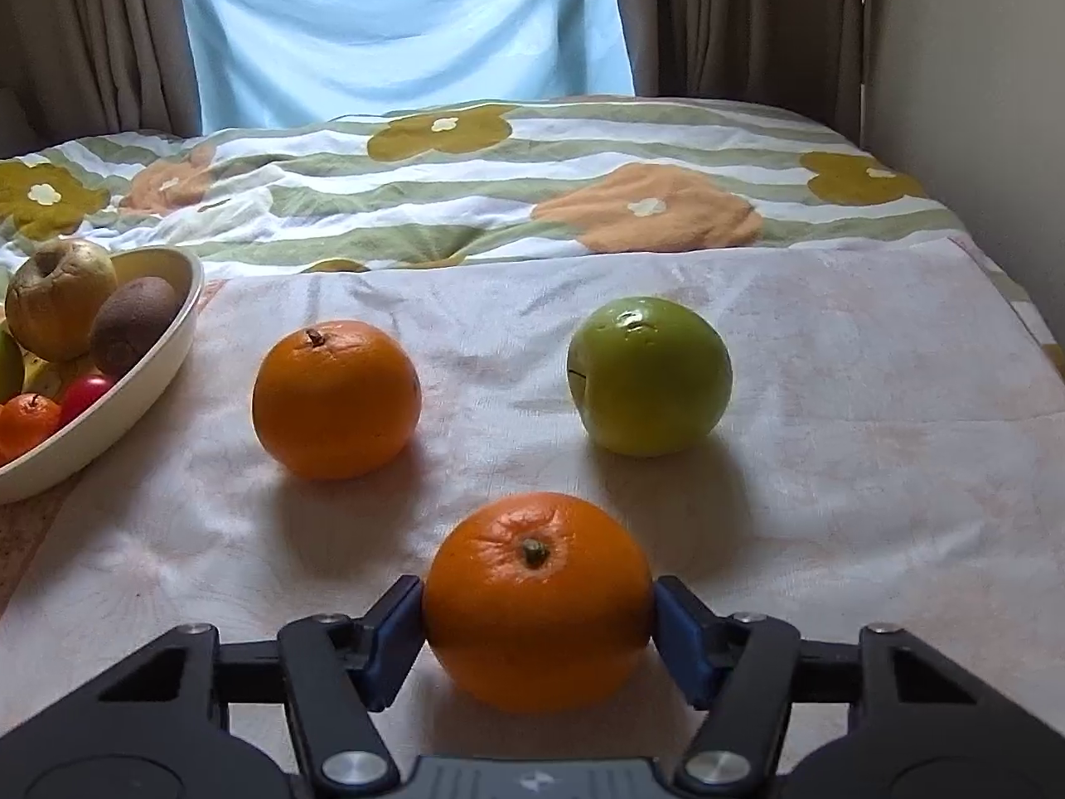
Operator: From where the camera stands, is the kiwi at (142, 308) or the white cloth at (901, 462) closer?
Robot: the white cloth
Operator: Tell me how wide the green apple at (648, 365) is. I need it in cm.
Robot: approximately 5.3 cm
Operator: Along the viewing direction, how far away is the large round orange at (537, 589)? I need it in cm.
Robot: approximately 12.1 cm
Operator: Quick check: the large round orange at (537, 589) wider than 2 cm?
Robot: yep
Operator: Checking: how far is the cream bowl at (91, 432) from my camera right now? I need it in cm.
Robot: approximately 20.9 cm
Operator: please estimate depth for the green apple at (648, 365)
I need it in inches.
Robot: approximately 7.3 in
